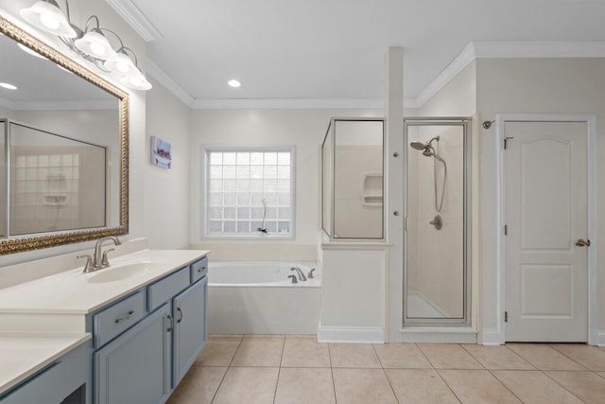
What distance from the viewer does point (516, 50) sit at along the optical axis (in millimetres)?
2527

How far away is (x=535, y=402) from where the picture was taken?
1818mm

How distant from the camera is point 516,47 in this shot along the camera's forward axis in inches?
99.2

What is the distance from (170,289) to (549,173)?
321 cm

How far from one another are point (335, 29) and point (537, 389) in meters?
3.04

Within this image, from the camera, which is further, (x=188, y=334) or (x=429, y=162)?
(x=429, y=162)

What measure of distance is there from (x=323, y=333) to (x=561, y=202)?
8.00 feet

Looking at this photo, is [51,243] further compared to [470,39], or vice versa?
[470,39]

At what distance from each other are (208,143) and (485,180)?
3.29 meters

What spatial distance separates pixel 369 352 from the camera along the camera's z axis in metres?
2.42

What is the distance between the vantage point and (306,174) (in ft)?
12.8

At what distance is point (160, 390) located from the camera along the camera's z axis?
1.55 meters

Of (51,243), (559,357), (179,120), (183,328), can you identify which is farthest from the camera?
(179,120)

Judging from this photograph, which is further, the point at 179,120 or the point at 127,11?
the point at 179,120

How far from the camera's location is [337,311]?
2.63 m

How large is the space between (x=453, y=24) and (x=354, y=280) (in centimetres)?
229

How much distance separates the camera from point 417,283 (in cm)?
285

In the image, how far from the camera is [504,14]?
7.04 feet

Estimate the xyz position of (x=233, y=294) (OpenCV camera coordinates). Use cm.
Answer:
(-67, 90, 276)

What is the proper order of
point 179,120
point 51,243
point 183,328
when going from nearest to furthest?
point 51,243 → point 183,328 → point 179,120

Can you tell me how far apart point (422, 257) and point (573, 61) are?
225 cm

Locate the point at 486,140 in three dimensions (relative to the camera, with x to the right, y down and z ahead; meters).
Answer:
(1.67, -0.56, 2.57)

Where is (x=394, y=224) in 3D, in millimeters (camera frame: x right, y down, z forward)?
(845, 208, 2600)
